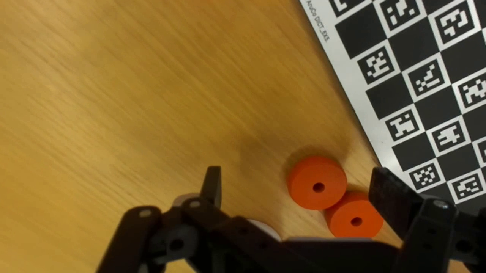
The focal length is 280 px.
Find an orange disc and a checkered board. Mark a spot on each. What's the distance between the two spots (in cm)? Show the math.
Orange disc: pixel (316, 179), depth ≈ 17.2 cm
Checkered board: pixel (404, 46), depth ≈ 14.4 cm
Difference across the image ≈ 8.2 cm
Depth difference = 17.2 - 14.4 = 2.8 cm
Total distance = √(difference across the image² + depth difference²) = √(8.2² + 2.8²) = 8.7 cm
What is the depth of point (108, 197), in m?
0.192
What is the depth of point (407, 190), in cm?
12.7
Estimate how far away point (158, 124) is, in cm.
17.1
